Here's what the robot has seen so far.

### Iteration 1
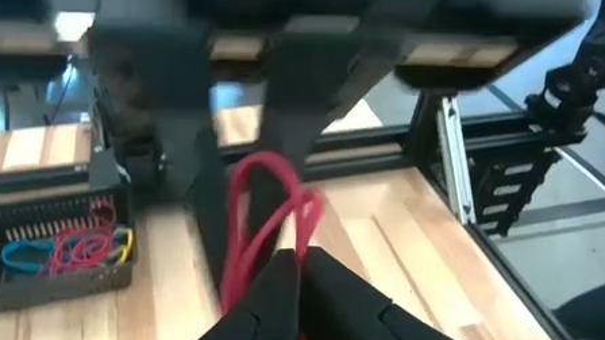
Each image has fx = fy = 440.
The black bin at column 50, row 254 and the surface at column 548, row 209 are 1934 millimeters apart.

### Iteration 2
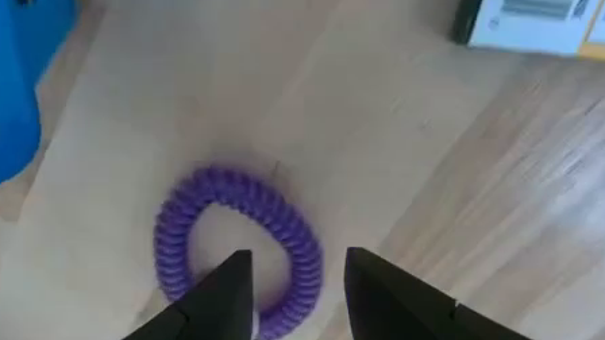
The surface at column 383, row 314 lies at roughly 81 millimeters from the camera.
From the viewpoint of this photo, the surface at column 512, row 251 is 134 millimeters away.
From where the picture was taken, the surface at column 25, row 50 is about 65 millimeters away.

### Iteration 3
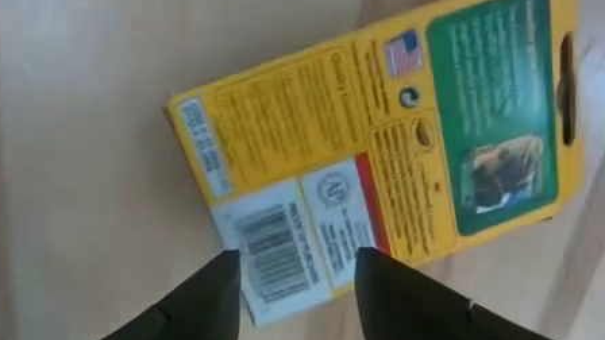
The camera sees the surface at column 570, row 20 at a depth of 120 millimeters.

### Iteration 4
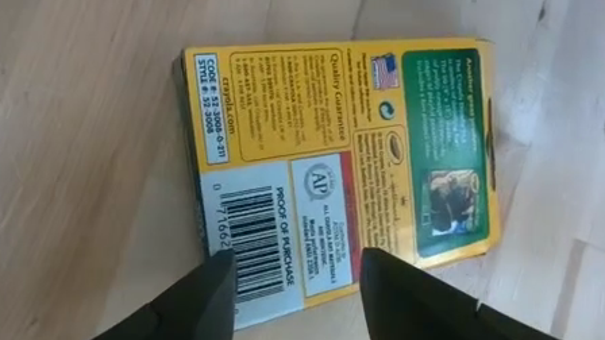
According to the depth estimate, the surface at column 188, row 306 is 70 millimeters from the camera.

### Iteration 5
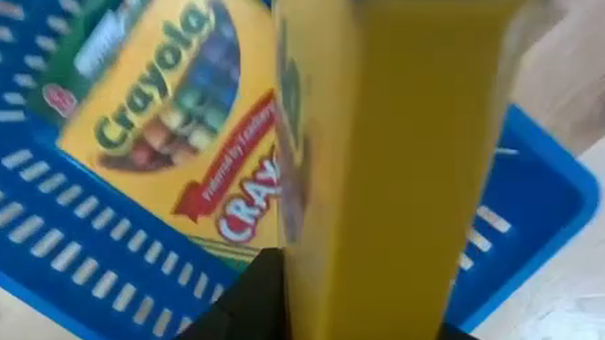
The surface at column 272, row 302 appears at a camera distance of 74 millimeters.
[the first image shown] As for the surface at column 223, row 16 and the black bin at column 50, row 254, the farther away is the black bin at column 50, row 254.

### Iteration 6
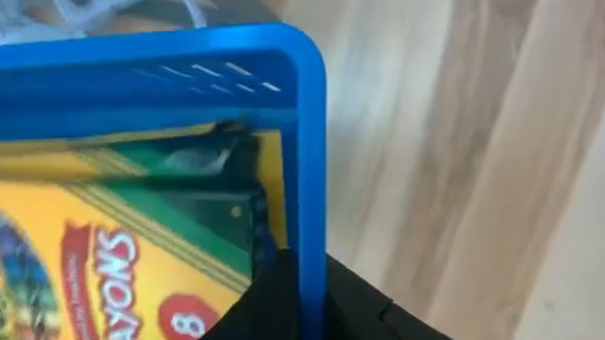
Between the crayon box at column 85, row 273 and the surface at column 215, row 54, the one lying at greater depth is the crayon box at column 85, row 273.
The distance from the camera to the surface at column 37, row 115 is 148 millimeters.
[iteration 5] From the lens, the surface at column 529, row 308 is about 183 millimeters away.
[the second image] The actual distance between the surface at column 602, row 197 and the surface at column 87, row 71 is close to 141 millimeters.
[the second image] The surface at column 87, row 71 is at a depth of 99 millimeters.
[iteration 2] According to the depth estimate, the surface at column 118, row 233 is 118 millimeters from the camera.
